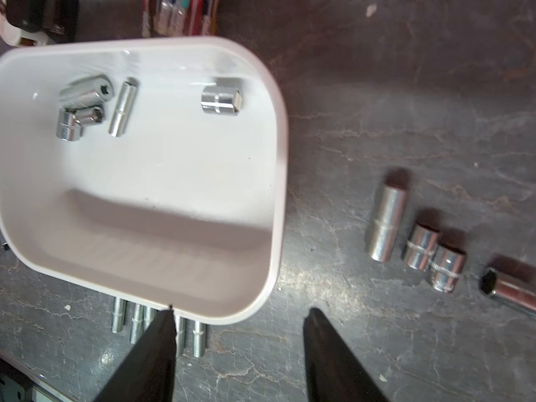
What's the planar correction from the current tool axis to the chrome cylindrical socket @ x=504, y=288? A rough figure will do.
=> 16 centimetres right, 5 centimetres down
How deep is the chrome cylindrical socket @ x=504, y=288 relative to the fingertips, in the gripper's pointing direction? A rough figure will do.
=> 6 centimetres
